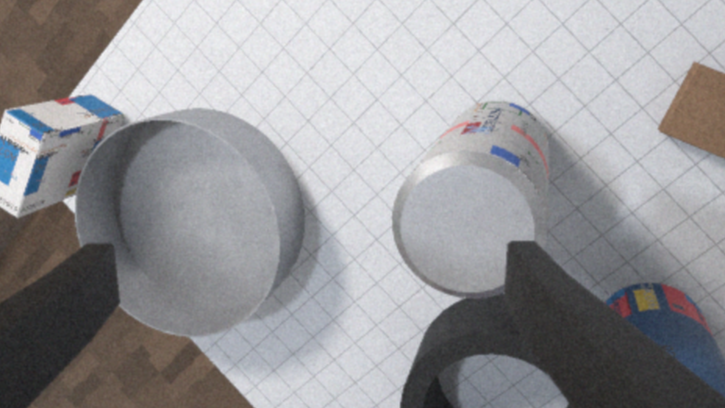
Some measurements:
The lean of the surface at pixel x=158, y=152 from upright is 90°.
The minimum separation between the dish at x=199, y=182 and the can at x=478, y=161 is 3 in.
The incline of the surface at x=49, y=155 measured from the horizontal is 90°.
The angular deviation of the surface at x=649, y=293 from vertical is 0°.
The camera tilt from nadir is 23°.
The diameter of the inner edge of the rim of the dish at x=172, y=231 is 5 in.
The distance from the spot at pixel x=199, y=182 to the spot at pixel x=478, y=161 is 9 in.
